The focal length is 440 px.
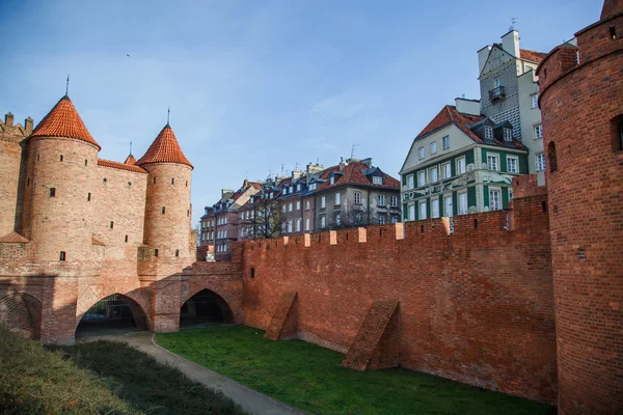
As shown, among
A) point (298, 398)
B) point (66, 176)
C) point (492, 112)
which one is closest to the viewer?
point (298, 398)

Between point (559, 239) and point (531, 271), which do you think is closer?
point (559, 239)

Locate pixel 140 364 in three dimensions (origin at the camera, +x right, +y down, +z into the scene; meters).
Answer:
(-4.79, 4.41, 12.40)

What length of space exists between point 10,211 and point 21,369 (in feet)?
47.7

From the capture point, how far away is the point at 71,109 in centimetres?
2020

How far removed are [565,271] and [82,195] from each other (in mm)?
18275

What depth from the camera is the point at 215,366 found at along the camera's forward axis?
14.5 metres

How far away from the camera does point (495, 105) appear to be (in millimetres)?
28375

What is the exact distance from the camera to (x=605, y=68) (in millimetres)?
6820

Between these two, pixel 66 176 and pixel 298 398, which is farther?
pixel 66 176

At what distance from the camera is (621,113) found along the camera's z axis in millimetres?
6617

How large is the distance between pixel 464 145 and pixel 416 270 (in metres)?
14.5

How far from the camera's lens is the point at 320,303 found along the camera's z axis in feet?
58.9

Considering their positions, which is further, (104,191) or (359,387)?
(104,191)

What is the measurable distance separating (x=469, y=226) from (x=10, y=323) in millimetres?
17418

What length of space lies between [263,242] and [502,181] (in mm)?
13673

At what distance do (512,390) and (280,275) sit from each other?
1250 centimetres

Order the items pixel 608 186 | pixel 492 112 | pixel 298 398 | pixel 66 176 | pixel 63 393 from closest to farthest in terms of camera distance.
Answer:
pixel 63 393 < pixel 608 186 < pixel 298 398 < pixel 66 176 < pixel 492 112

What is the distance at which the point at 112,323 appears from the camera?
2459 centimetres

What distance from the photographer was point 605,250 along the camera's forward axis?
6.68m

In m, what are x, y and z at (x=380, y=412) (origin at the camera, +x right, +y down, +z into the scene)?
(1.52, 4.52, 9.76)

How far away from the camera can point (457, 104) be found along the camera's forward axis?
97.5 feet

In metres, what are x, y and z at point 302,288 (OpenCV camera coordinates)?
(-0.39, 3.56, 19.30)
